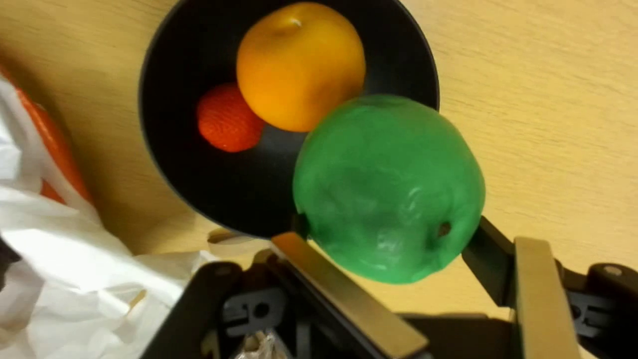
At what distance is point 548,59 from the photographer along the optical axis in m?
0.27

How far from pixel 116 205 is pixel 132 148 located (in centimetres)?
5.9

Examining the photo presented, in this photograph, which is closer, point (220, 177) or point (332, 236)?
point (332, 236)

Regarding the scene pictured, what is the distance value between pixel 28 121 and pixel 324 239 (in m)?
0.21

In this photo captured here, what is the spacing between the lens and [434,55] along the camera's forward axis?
0.867 feet

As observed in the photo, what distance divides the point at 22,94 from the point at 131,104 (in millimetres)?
60

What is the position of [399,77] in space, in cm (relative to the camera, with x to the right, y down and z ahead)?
(5.2, -6.8, 23.8)

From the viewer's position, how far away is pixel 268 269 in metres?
0.12

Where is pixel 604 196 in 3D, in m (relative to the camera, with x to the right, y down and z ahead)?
(0.277, 0.014, 0.357)

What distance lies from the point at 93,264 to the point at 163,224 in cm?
9.8

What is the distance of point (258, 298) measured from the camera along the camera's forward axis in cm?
11.1

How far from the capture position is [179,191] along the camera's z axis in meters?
0.23

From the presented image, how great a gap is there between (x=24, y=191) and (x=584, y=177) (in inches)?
17.47

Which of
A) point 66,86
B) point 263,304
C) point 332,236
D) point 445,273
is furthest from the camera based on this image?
point 445,273

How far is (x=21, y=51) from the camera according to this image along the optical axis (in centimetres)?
23.4

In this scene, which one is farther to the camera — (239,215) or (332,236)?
(239,215)

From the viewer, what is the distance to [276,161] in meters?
0.28

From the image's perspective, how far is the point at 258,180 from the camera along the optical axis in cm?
27.7

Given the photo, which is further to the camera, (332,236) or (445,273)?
(445,273)

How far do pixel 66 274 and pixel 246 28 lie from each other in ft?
0.62

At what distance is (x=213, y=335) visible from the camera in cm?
8.8

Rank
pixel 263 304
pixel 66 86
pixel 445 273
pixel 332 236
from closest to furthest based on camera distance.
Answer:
1. pixel 263 304
2. pixel 332 236
3. pixel 66 86
4. pixel 445 273

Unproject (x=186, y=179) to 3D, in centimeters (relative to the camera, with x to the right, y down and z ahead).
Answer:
(-8.6, -0.2, 23.5)
